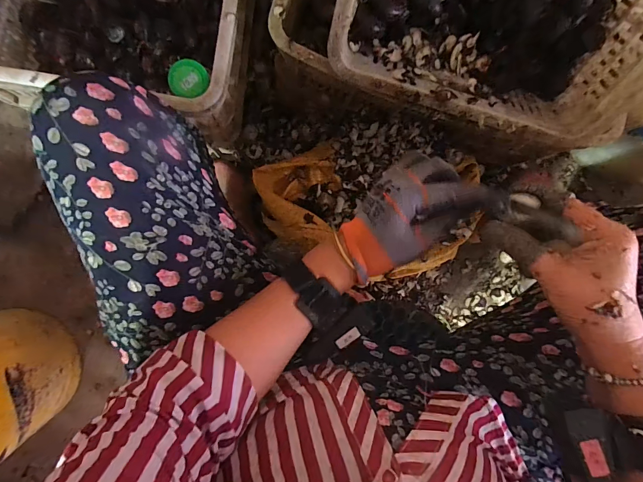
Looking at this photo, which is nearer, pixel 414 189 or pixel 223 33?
pixel 414 189

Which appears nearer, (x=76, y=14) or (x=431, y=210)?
(x=431, y=210)

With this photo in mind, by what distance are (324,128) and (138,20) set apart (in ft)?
1.124

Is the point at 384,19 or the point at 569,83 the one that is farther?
the point at 569,83

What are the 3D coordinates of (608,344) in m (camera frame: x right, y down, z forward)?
(0.204, 0.073, 0.236)

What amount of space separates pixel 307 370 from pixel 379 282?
40.2cm

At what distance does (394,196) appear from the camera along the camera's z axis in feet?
0.916

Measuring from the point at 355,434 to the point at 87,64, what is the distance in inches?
24.53

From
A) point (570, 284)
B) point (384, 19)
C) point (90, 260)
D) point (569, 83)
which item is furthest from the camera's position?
point (569, 83)

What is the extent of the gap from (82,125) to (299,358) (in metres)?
0.267

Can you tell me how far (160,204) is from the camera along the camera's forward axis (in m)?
0.275

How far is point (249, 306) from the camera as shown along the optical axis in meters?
0.300

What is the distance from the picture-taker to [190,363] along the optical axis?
25.6 cm

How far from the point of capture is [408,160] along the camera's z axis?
0.311 meters

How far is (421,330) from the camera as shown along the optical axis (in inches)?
17.23

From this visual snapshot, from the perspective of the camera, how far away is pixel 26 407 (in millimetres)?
549

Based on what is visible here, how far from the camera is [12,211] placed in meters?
0.687

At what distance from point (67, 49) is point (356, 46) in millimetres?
427

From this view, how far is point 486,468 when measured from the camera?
0.884 feet

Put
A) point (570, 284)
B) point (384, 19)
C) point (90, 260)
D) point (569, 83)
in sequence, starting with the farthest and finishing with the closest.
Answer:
1. point (569, 83)
2. point (384, 19)
3. point (90, 260)
4. point (570, 284)

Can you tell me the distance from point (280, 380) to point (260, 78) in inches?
22.91

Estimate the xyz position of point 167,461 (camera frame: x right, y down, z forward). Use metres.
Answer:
(-0.093, 0.135, 0.213)

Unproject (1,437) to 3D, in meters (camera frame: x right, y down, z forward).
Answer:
(-0.455, 0.280, 0.503)
